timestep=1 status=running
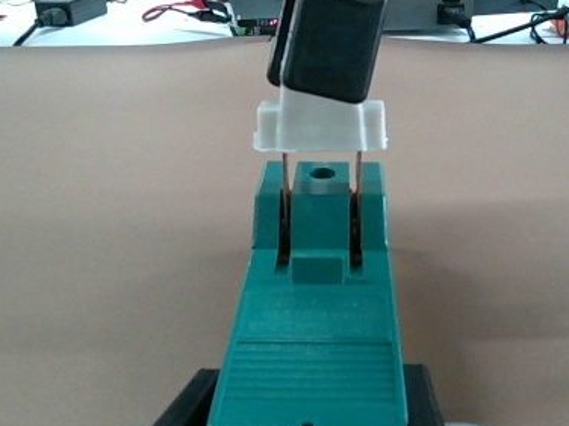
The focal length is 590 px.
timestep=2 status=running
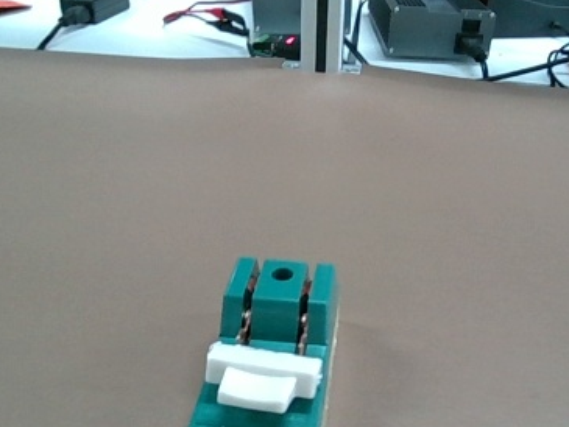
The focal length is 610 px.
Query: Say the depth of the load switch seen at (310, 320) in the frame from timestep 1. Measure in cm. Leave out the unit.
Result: 15.0
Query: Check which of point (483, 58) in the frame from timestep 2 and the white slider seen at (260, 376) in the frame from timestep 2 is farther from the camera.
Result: point (483, 58) in the frame from timestep 2
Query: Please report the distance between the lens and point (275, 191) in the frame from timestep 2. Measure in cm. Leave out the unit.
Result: 39.6
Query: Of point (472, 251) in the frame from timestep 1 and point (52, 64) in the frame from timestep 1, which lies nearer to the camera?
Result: point (472, 251) in the frame from timestep 1
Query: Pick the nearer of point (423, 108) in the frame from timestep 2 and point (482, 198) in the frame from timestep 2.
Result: point (482, 198) in the frame from timestep 2
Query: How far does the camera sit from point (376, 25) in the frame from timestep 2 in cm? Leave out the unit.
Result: 75.0
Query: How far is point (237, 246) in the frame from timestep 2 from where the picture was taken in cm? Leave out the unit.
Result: 34.0
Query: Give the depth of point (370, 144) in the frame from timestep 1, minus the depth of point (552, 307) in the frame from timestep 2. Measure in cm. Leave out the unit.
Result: -12.8
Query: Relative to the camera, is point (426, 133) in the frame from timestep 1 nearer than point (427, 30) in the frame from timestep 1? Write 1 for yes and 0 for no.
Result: 1
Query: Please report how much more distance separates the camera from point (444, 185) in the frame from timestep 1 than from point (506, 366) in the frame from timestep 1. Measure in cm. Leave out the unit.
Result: 11.1
